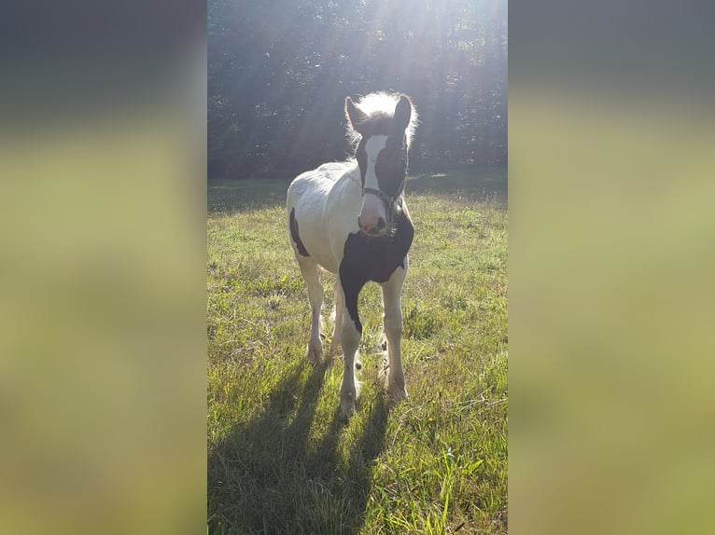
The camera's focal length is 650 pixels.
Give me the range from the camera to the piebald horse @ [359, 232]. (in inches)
The piebald horse @ [359, 232] has a depth from the camera of 98.2 in.
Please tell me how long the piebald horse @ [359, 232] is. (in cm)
A ruler laid along the piebald horse @ [359, 232] would read about 125.0 cm.
